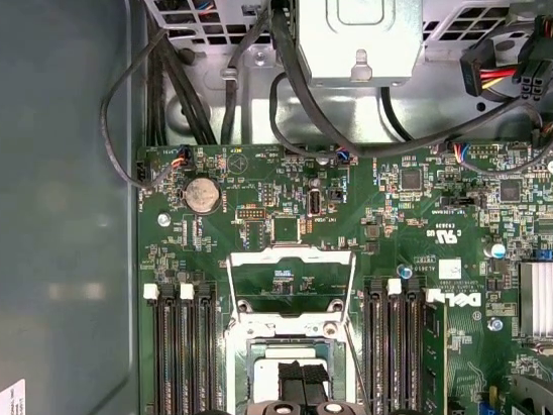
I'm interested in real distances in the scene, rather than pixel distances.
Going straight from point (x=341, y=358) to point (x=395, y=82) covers 0.155 m.
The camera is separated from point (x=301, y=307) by 0.234 m.
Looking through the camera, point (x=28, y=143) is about 0.140 m away.
